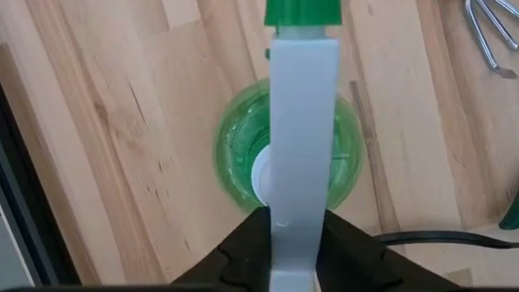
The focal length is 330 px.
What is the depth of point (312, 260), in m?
0.093
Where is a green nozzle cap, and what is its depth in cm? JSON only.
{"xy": [304, 4], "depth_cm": 6.5}
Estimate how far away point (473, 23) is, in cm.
20.8
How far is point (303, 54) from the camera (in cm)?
6.7
